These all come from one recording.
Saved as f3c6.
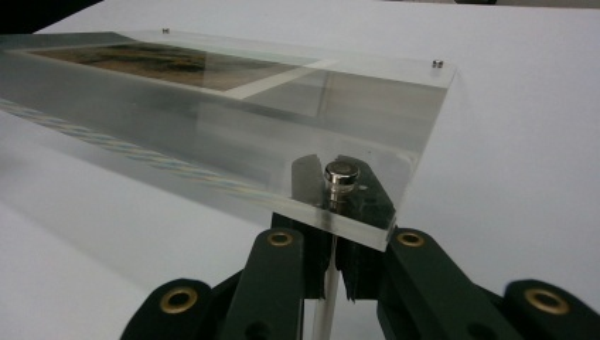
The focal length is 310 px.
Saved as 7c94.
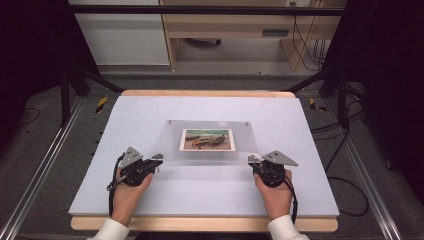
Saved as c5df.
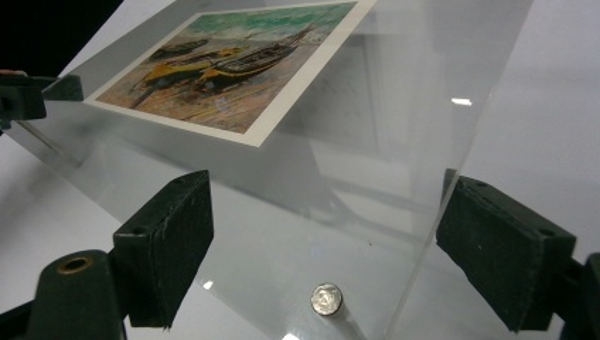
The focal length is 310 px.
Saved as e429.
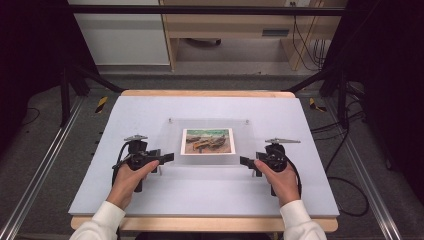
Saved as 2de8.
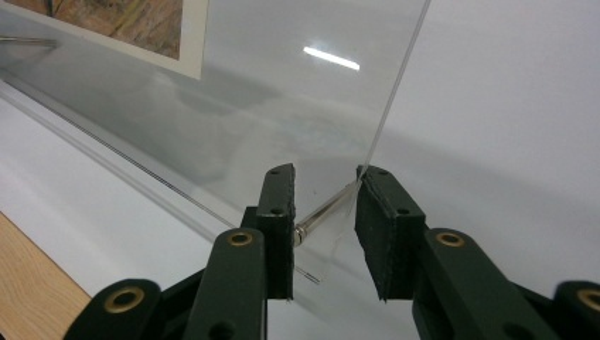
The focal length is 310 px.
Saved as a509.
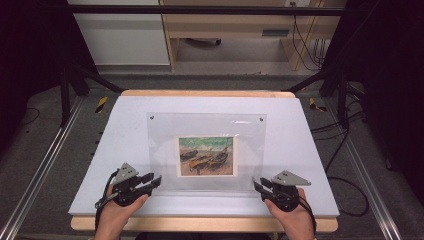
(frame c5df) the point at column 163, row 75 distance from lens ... 21 centimetres.
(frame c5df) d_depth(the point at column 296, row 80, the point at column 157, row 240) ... 9 centimetres.
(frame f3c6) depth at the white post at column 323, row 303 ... 9 centimetres.
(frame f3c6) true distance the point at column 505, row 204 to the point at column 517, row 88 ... 11 centimetres.
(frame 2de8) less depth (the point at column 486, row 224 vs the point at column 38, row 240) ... The point at column 486, row 224.
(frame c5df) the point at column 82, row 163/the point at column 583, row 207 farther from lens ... The point at column 82, row 163.
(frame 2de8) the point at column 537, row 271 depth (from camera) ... 13 centimetres.
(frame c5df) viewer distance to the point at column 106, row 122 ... 31 centimetres.
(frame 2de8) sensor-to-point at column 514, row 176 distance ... 16 centimetres.
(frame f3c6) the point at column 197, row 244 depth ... 16 centimetres.
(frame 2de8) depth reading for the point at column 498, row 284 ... 6 centimetres.
